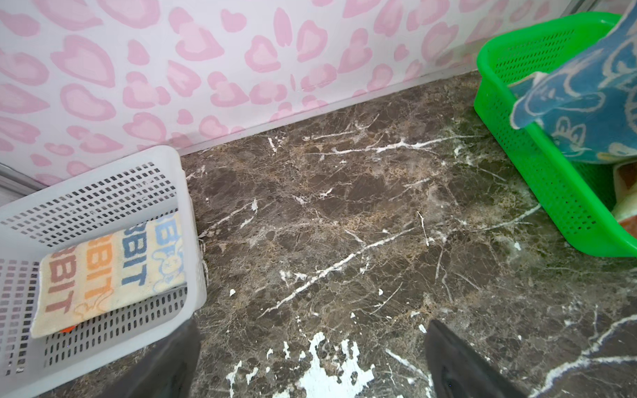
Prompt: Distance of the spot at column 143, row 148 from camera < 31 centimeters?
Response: No

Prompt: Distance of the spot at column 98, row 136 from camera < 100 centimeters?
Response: Yes

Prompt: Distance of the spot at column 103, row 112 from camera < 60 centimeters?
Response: Yes

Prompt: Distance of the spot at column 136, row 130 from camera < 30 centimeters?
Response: No

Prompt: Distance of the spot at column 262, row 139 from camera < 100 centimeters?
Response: Yes

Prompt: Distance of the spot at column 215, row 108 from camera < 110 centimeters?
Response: Yes

